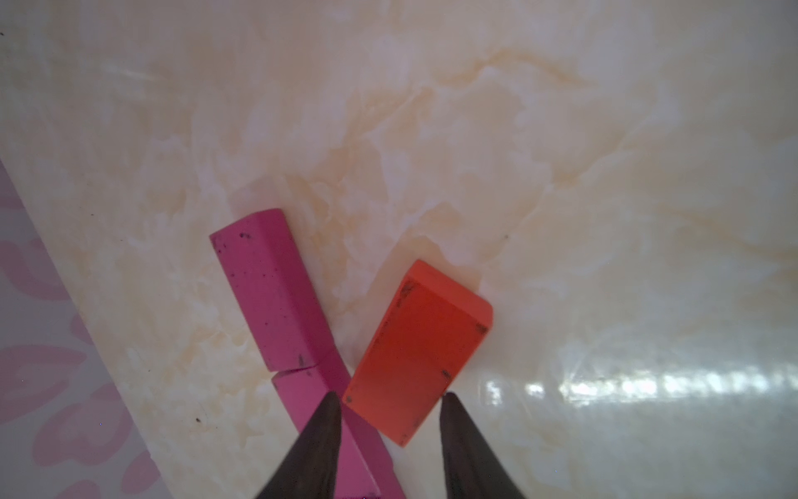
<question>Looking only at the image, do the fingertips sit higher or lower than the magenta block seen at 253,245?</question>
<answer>lower</answer>
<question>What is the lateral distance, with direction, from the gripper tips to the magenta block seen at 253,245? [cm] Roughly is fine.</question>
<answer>left: 5 centimetres</answer>
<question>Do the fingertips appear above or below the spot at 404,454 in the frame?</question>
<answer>above</answer>
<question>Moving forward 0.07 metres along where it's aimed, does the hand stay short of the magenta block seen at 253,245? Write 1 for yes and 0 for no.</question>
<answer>0</answer>
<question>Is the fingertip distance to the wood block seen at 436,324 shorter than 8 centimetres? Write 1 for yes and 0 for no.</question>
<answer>1</answer>
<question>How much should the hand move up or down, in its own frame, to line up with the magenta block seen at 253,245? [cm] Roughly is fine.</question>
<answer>up: 4 centimetres</answer>
